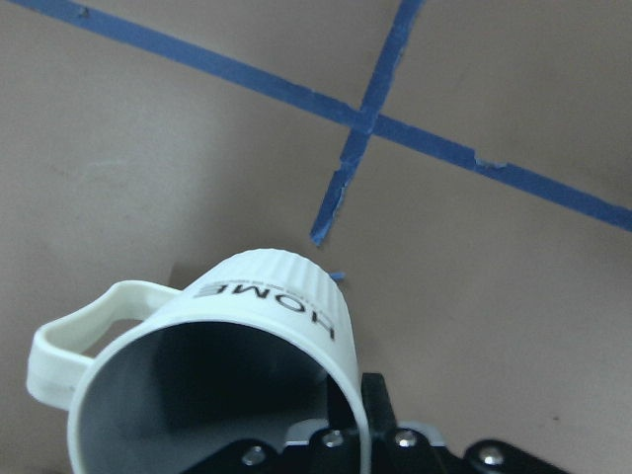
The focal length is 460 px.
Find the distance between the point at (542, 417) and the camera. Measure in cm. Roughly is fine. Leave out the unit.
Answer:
24
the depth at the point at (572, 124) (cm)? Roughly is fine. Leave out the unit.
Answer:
21
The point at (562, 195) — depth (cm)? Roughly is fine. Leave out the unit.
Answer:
22
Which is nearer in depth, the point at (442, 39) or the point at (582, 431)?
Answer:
point at (442, 39)
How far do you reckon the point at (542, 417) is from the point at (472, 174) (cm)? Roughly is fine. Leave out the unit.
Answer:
13
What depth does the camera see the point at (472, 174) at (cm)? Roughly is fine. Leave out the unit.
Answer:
22
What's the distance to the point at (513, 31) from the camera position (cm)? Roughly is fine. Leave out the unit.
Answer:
21
